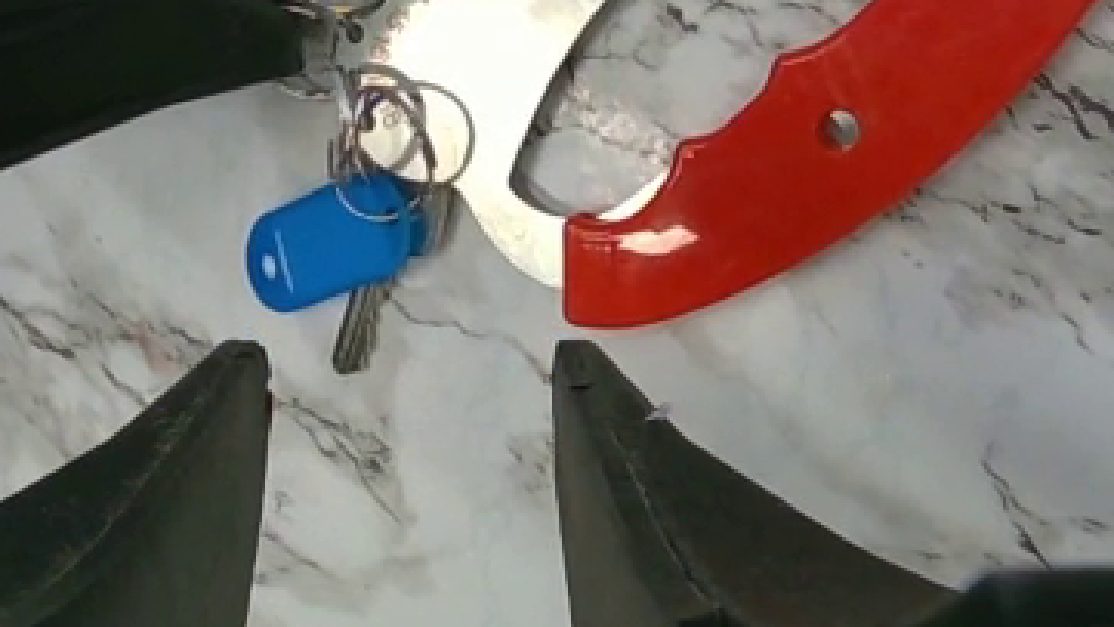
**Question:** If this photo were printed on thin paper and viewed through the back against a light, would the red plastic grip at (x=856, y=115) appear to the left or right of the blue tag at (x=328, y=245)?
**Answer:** left

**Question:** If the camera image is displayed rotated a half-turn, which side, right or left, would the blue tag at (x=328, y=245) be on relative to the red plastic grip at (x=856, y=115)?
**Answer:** right

